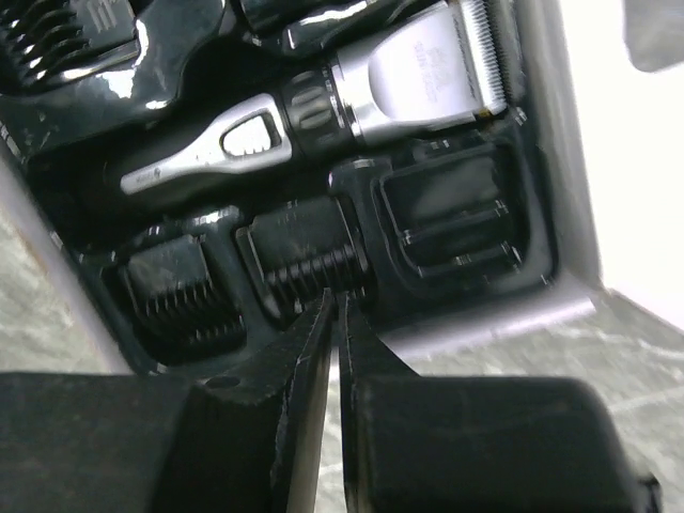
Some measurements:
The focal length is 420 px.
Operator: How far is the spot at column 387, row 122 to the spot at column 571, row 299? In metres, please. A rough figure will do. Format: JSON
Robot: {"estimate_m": 0.10}
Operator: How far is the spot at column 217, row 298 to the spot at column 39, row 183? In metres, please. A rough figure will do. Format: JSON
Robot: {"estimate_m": 0.08}
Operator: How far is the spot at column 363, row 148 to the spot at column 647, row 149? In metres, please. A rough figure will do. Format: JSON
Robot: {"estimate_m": 0.10}
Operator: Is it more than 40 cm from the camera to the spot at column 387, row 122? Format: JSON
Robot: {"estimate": false}
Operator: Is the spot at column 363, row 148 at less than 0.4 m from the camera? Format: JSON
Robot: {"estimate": true}
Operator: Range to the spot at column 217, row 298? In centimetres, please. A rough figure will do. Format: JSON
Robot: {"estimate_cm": 18}
